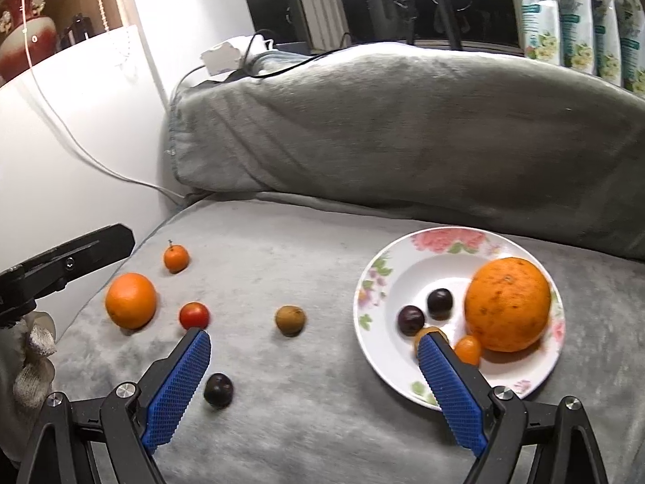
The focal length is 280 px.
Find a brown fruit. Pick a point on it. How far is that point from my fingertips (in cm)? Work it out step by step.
Where the fingertips would meet: at (314, 333), depth ≈ 12.9 cm
Brown fruit: at (290, 320), depth ≈ 23.8 cm
Forward = object depth − fingertip depth = 23.8 − 12.9 = 10.9 cm
Right of the fingertips ≈ -1.9 cm
Down from the fingertips ≈ 2.0 cm
Straight-line distance = √(forward² + right² + down²) = √(10.9² + (-1.9)² + 2.0²) = 11.2 cm
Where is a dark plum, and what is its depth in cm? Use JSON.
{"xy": [218, 390], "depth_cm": 19.4}
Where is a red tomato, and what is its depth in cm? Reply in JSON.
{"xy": [194, 315], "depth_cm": 26.4}
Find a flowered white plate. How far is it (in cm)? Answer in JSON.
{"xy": [407, 387], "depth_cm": 16.0}
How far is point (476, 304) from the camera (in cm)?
17.3
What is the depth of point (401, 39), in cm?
77.9
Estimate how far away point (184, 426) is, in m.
0.187
